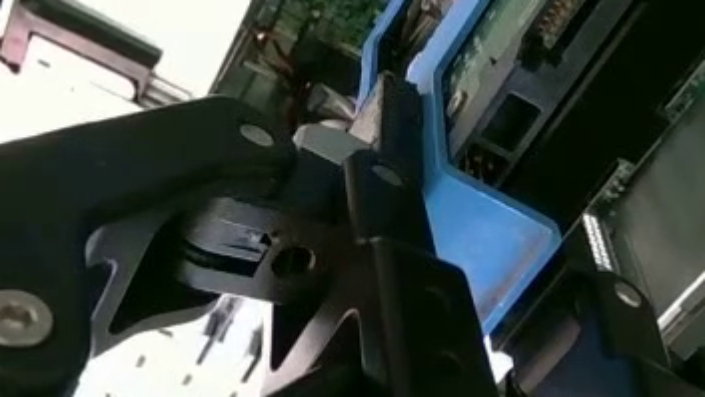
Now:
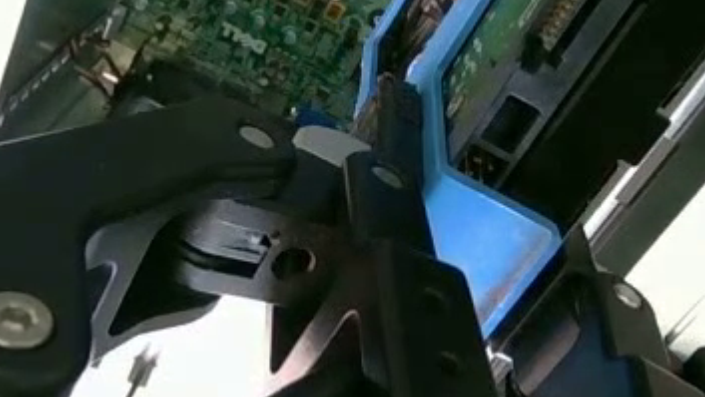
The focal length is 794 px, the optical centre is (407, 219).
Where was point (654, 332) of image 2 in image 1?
on the gripper
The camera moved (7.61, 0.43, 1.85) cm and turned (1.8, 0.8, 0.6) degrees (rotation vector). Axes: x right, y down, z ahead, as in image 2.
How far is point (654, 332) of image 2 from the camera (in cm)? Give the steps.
Same point in image 1: it moves with the camera, so can't triangulate
Depth by eye ≈ 12.0 cm
